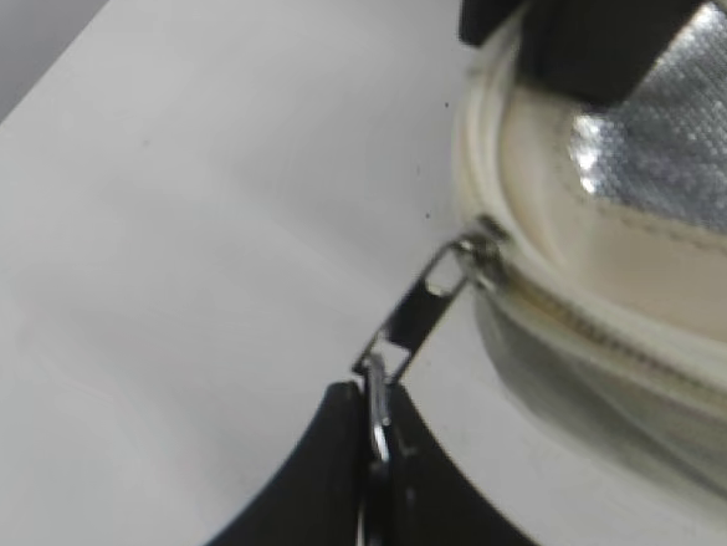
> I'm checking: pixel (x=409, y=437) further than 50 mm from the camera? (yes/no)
yes
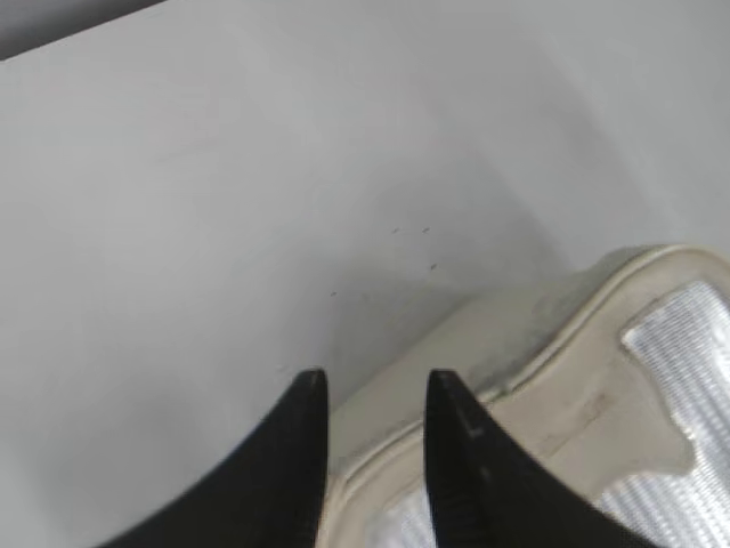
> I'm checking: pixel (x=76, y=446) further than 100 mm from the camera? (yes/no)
yes
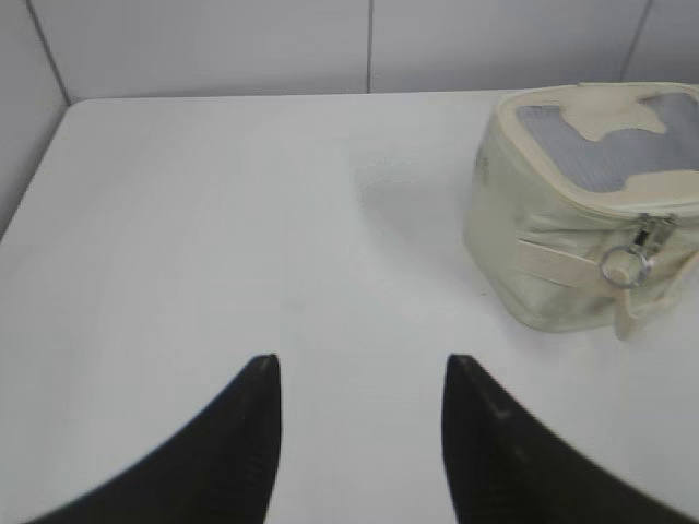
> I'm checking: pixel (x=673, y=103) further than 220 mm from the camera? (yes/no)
yes
